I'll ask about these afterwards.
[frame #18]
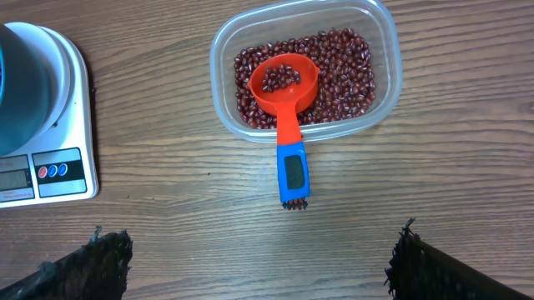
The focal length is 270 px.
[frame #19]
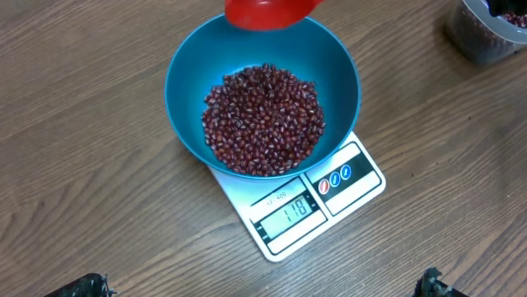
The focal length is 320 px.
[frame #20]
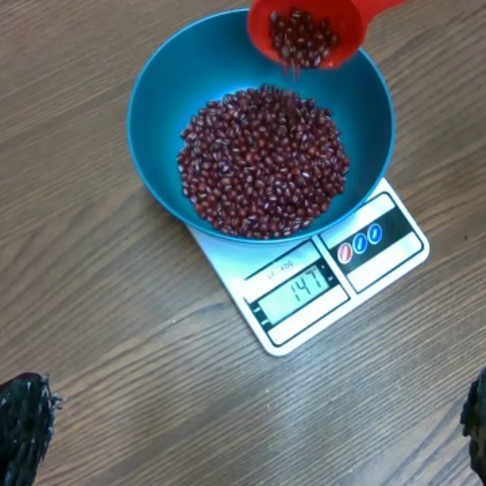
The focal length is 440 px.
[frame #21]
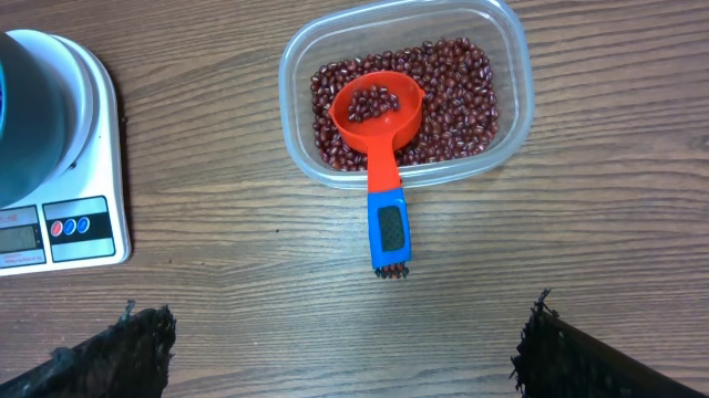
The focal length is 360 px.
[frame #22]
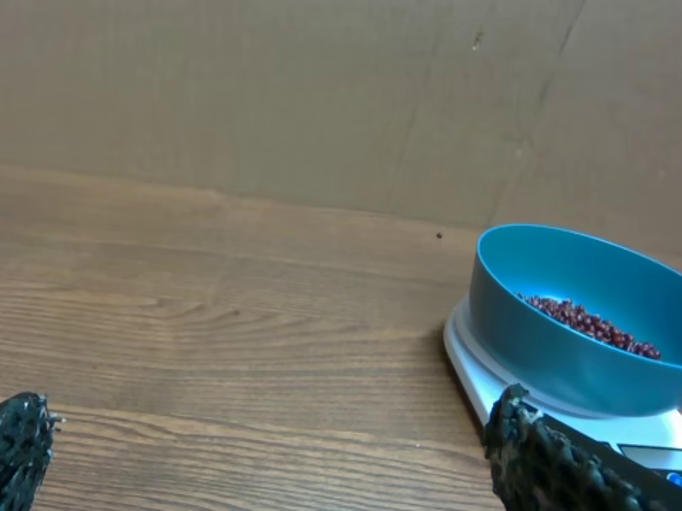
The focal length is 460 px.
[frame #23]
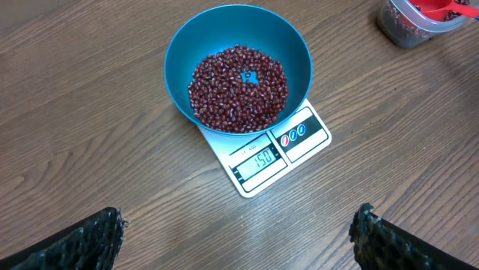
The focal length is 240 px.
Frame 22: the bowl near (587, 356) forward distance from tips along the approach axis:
13.9 cm
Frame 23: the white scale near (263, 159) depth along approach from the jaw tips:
21.2 cm
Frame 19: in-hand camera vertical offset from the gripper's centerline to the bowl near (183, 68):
3.4 cm up
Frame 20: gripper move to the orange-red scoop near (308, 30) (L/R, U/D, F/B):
2.5 cm right, 7.2 cm up and 20.0 cm forward
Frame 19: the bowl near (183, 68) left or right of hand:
left
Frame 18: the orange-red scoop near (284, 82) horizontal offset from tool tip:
1.8 cm right
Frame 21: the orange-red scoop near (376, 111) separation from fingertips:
20.9 cm
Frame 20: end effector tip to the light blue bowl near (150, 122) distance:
24.5 cm
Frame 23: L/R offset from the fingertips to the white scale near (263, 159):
3.2 cm right
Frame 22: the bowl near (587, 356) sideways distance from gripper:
17.8 cm right
